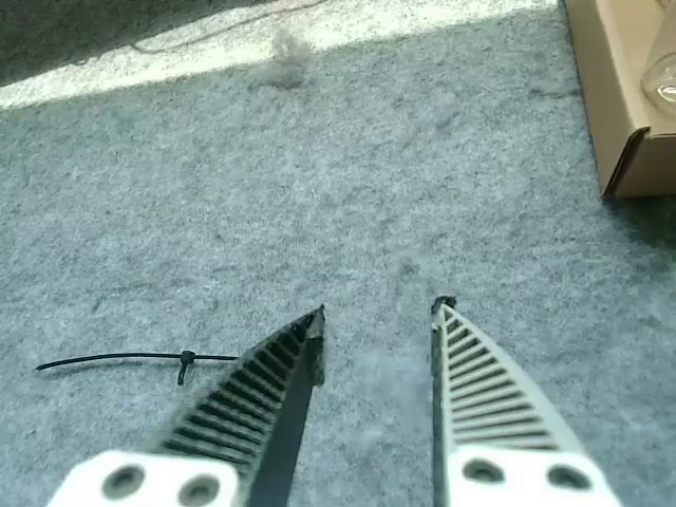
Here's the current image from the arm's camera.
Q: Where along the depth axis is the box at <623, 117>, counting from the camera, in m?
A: 0.164 m
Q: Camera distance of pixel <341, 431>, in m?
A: 0.177 m
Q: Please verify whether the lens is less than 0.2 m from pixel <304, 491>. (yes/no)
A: yes
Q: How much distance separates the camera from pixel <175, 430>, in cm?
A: 8.7 cm
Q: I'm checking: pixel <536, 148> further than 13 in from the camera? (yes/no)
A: no
